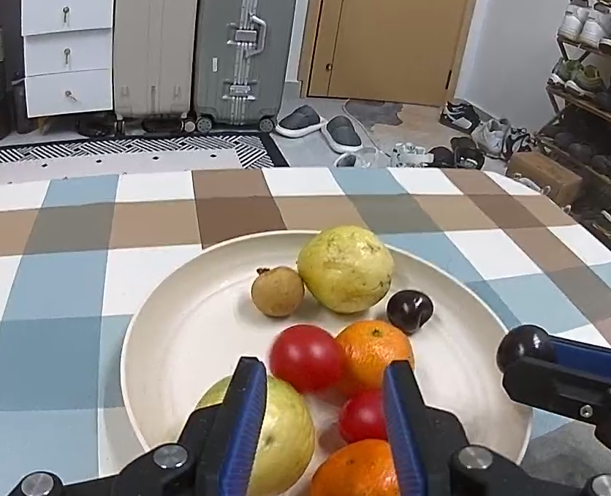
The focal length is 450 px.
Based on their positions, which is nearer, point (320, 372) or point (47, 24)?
point (320, 372)

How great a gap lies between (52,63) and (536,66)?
2221mm

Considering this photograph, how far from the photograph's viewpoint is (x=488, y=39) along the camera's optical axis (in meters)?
2.291

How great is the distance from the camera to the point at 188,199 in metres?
0.365

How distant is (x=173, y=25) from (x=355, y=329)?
1.571 meters

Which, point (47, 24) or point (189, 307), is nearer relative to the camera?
point (189, 307)

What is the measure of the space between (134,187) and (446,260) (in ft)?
0.882

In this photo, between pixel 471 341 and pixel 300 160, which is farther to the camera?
pixel 300 160

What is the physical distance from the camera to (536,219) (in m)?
0.432

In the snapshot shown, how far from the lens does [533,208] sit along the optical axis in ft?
1.487

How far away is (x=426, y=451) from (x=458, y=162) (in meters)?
1.866

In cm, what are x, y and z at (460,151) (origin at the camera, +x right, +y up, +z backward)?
(68.9, 43.4, -189.2)

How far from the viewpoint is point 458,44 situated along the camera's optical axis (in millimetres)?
2368

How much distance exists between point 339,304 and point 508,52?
246.5 cm

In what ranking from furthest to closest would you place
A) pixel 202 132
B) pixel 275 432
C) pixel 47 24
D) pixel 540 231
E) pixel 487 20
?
pixel 487 20 > pixel 202 132 > pixel 47 24 > pixel 540 231 > pixel 275 432

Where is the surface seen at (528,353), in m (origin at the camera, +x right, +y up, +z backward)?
(0.095, -0.045, -0.172)

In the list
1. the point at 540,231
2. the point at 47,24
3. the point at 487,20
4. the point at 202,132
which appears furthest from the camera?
the point at 487,20

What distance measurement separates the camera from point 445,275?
0.275 metres

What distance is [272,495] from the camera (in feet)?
0.496

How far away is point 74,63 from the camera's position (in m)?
1.415

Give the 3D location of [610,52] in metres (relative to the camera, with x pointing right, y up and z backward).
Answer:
(1.069, 0.703, -1.210)

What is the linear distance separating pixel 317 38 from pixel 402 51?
0.507 m

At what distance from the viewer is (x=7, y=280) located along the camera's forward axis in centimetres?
25.1
